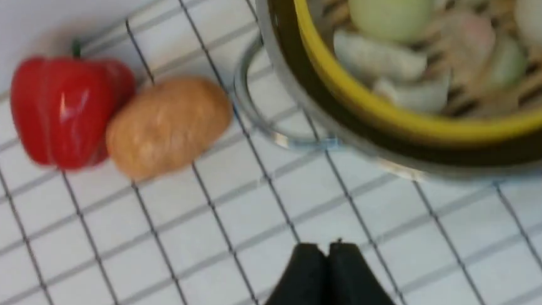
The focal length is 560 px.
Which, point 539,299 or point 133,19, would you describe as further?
point 133,19

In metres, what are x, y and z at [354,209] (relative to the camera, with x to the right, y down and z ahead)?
(0.059, 0.040, 0.394)

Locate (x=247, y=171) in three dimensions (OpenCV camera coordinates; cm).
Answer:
(-1.7, 1.4, 41.4)

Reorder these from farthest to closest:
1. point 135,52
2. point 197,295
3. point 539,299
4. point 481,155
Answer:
point 135,52 → point 197,295 → point 539,299 → point 481,155

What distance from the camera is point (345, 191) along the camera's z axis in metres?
0.397

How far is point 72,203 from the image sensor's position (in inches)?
17.28

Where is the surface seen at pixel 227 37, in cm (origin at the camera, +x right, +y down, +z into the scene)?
(-3.3, -8.8, 43.3)

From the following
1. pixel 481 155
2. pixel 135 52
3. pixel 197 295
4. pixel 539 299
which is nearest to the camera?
pixel 481 155

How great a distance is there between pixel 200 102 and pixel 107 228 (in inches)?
5.10

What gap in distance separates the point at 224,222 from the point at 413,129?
0.521ft

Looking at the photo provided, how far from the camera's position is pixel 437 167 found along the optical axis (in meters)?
0.320

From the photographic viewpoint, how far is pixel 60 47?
1.472 ft

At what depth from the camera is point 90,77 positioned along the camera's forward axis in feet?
1.234

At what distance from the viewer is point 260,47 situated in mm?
423

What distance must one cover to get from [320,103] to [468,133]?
8.9cm

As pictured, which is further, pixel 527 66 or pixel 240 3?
pixel 240 3

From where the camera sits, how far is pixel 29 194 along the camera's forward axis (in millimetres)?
447

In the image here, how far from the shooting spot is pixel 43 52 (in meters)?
0.444

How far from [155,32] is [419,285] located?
0.898 feet

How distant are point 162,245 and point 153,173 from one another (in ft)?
0.209

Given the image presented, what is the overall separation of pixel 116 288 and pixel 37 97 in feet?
0.481

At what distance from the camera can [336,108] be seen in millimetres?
340

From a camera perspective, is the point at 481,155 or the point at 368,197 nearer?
the point at 481,155
